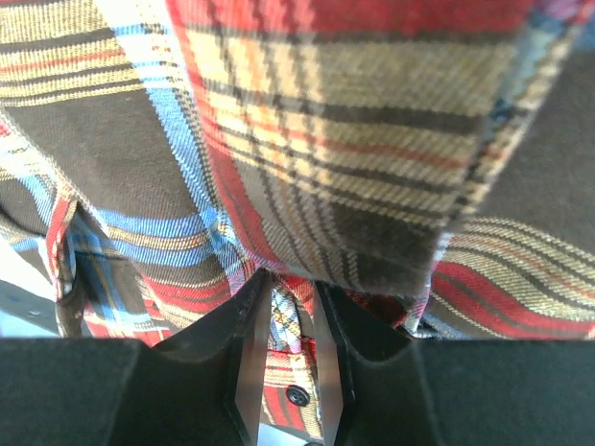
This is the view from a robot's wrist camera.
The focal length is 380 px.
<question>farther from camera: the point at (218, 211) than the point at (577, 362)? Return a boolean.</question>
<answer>True</answer>
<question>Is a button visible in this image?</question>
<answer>Yes, one is visible.</answer>
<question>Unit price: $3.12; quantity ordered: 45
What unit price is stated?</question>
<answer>The stated unit price is $3.12.</answer>
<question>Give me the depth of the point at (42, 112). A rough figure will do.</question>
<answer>104 millimeters</answer>
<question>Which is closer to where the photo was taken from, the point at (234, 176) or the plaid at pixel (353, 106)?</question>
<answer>The plaid at pixel (353, 106)</answer>
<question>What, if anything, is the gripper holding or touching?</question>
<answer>The gripper's fingertips are touching a piece of patterned fabric.</answer>
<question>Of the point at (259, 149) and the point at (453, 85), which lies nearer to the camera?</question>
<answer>The point at (453, 85)</answer>
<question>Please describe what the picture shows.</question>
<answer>The picture shows a close view of a plaid garment in red, black, blue and cream, with two dark gripper fingers at the bottom edge reaching into its folds.</answer>
